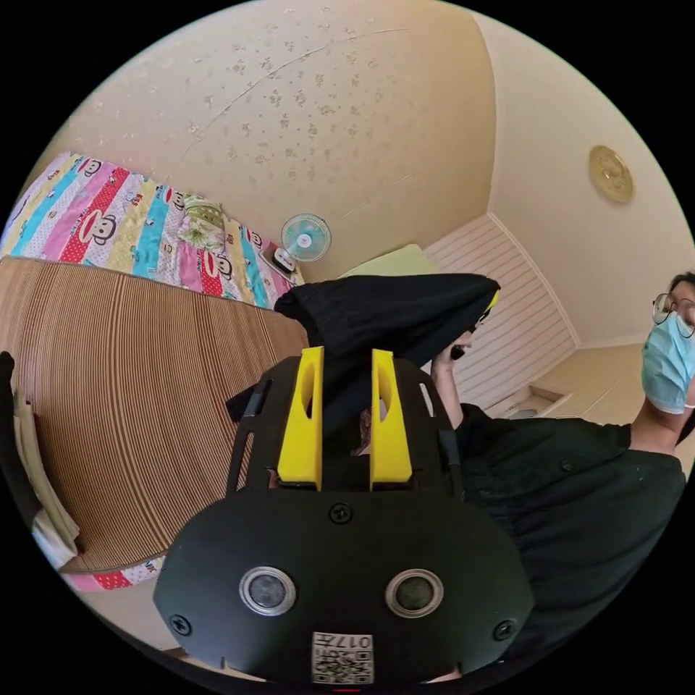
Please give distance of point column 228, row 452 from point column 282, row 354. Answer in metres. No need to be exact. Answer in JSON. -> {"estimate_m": 0.66}
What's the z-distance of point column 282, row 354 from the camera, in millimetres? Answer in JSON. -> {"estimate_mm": 1163}
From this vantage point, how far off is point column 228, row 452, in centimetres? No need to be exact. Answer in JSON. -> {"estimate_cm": 62}
